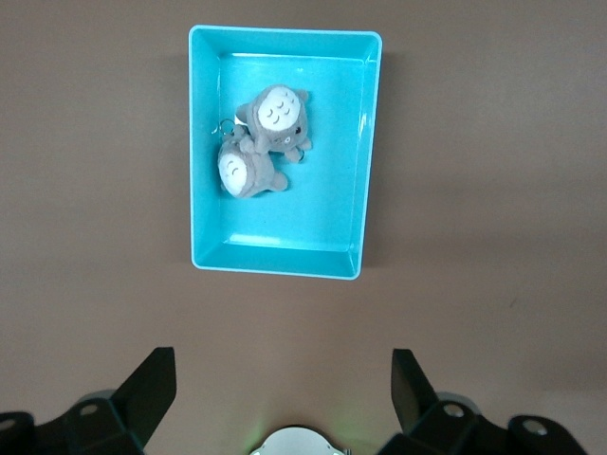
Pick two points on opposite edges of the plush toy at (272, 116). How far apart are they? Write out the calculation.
Real size ~ 8.8 cm
Edge pixels: (270, 87), (275, 151)
Size in pixels = sqrt((275 - 270)**2 + (151 - 87)**2) = 64 px
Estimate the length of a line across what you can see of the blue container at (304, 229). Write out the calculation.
Real size ~ 32.5 cm
Edge pixels: (276, 273), (286, 30)
Size in pixels = sqrt((286 - 276)**2 + (273 - 30)**2) = 243 px
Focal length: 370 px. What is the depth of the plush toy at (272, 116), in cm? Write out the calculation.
Distance = focal length * real size / size in pixels = 370 * 8.8 / 64 = 50.9 cm
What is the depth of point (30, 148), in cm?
60.1
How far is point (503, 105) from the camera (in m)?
0.548
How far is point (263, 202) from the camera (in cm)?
60.4
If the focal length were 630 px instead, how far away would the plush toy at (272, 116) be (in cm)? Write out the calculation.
Distance = focal length * real size / size in pixels = 630 * 8.8 / 64 = 86.6 cm
